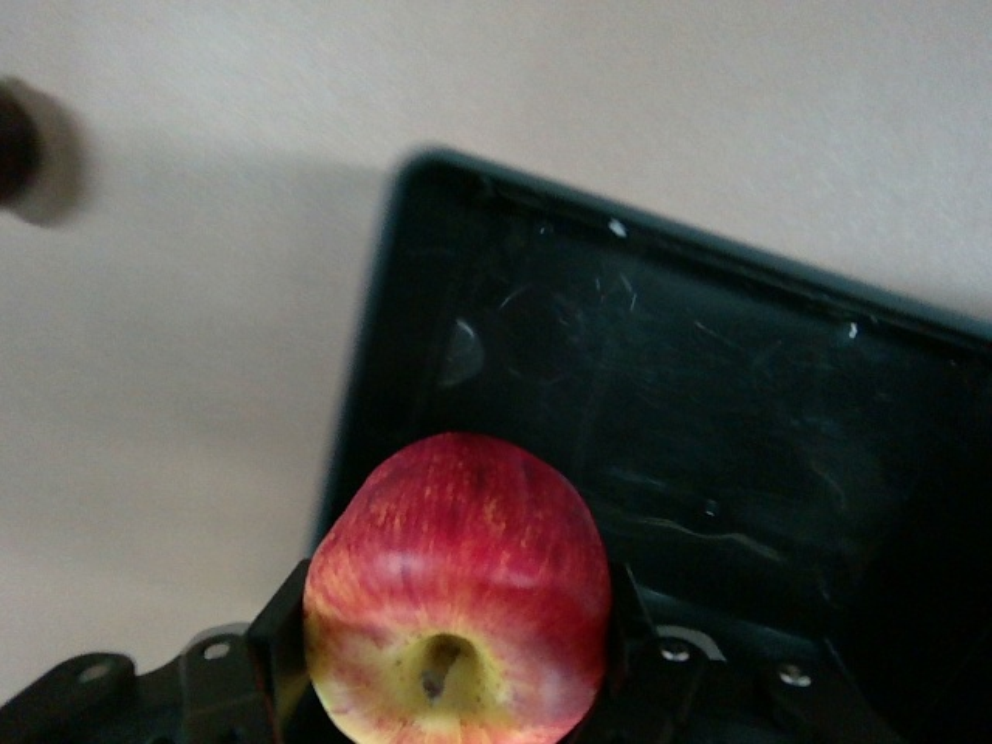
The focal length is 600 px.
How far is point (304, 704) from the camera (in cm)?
26.0
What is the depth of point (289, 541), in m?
0.331
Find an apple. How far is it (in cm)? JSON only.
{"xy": [456, 597], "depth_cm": 11.7}
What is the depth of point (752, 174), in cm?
24.7
